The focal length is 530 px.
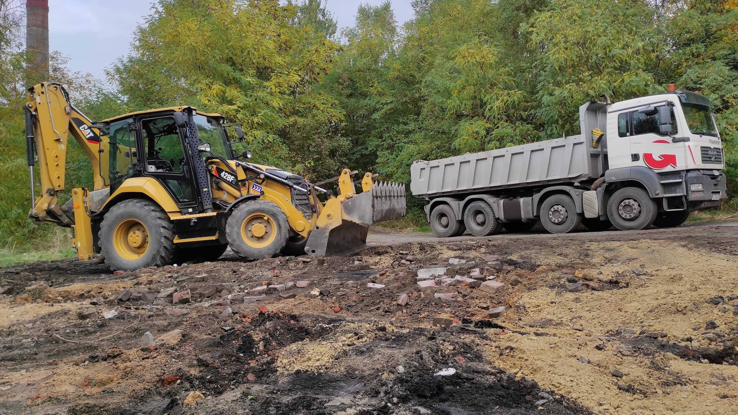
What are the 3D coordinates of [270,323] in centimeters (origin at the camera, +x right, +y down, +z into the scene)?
(-80, 95, 430)

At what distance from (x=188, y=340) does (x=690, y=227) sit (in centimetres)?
1050

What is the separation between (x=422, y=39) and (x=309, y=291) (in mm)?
18906

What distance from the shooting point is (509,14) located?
59.9ft

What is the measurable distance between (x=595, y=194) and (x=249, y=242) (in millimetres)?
7501

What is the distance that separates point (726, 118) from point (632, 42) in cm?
282

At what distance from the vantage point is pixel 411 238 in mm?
14242

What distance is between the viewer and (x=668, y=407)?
2688 millimetres

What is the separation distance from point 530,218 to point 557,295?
25.8 feet

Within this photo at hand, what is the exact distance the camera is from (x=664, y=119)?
10414mm

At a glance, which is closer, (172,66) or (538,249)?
(538,249)

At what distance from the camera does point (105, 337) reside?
460cm

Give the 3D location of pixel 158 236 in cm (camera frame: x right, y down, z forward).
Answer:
(-341, 46, 850)

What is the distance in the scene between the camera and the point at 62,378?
3.41 m

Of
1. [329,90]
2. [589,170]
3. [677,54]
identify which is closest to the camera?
[589,170]

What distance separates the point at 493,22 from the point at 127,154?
14.8 meters

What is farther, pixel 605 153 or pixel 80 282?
pixel 605 153

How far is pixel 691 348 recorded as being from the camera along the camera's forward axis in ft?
11.8

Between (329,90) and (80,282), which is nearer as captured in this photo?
(80,282)

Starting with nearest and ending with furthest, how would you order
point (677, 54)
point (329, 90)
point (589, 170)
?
point (589, 170)
point (677, 54)
point (329, 90)

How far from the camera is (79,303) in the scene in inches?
233

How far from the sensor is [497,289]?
17.6 feet

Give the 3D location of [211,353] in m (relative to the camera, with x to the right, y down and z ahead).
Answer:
(-1.12, 1.04, 3.75)
